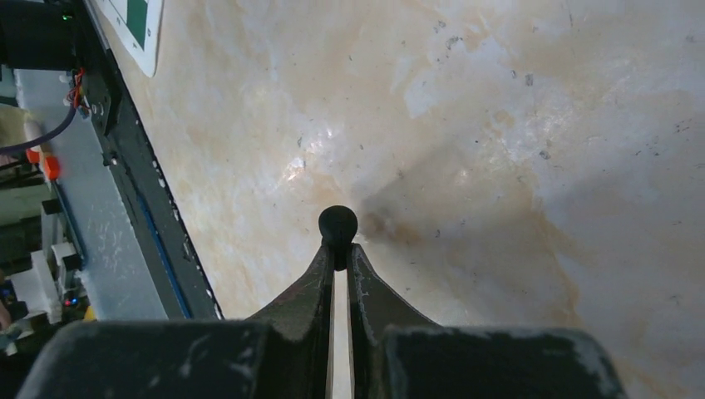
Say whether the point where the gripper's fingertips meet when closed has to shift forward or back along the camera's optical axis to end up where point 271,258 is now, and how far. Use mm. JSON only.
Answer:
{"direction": "forward", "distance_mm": 73}

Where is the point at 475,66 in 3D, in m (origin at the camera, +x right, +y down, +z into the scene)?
(0.039, -0.043, 0.113)

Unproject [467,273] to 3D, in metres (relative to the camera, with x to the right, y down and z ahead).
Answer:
(0.042, 0.026, 0.132)

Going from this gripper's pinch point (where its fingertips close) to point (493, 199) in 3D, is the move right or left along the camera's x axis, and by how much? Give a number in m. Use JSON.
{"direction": "right", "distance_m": 0.051}

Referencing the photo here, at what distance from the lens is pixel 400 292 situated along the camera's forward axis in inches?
6.14

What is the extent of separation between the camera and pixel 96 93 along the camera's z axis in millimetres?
362

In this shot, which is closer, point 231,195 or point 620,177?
point 620,177

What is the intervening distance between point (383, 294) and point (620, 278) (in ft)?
0.22

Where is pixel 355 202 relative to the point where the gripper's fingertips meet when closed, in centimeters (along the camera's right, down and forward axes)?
(0.5, -2.0, 1.3)

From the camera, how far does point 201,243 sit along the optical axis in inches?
11.49

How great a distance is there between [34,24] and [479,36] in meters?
0.42

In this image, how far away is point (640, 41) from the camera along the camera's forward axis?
0.09 metres

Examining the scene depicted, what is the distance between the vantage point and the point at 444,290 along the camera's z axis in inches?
5.53

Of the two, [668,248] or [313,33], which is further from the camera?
[313,33]

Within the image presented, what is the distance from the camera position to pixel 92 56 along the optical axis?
1.137ft

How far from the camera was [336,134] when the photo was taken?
0.528 feet

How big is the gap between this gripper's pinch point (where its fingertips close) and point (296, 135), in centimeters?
6.7

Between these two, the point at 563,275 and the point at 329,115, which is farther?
the point at 329,115

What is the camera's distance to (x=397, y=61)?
0.433 ft

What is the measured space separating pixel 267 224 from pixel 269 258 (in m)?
0.02

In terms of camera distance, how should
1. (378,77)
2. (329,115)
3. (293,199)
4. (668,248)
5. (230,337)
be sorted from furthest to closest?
(293,199), (329,115), (378,77), (668,248), (230,337)

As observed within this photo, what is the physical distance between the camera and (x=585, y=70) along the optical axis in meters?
0.09

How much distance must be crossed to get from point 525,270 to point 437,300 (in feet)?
0.13

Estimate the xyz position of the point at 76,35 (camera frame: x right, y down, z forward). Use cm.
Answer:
(-27.4, -16.6, 35.3)

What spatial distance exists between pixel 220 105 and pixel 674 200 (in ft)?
0.72

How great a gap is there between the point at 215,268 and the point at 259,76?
0.532 ft

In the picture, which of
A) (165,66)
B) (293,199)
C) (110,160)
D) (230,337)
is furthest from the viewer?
(110,160)
